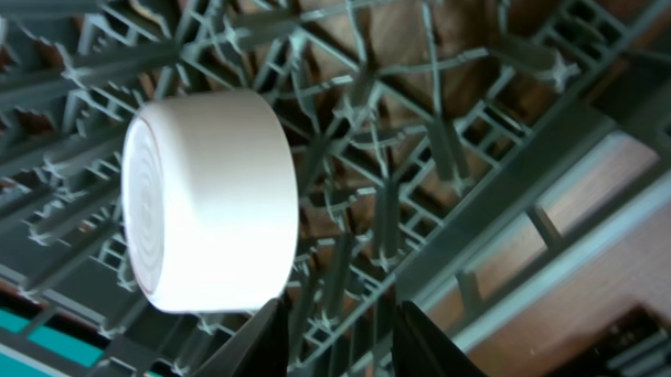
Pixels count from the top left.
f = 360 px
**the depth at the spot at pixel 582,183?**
23.4 centimetres.

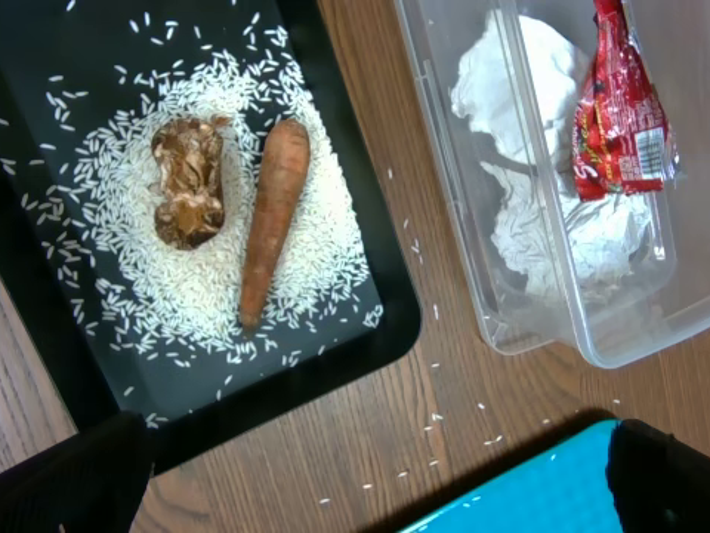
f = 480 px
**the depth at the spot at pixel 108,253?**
26.9 centimetres.

